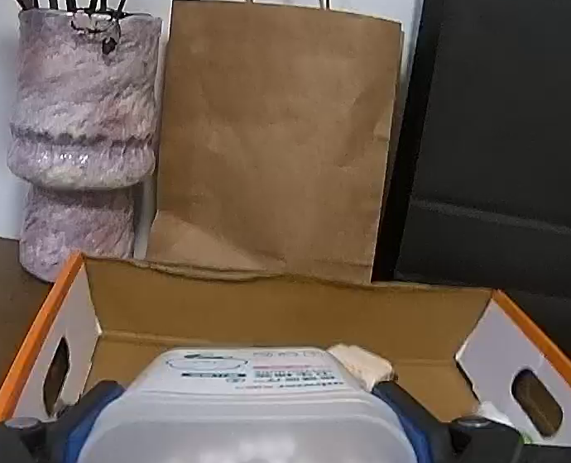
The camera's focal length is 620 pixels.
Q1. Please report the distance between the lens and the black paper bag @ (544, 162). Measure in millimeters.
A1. Maybe 475 millimeters.

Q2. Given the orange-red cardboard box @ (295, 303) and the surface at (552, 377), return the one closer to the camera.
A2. The surface at (552, 377).

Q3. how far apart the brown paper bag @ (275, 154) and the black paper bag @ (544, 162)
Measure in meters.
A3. Roughly 0.228 meters.

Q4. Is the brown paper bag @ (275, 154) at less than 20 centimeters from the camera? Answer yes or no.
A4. no

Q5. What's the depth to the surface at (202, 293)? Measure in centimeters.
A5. The camera is 44.6 centimeters from the surface at (202, 293).

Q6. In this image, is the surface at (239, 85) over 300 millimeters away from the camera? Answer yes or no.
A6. yes

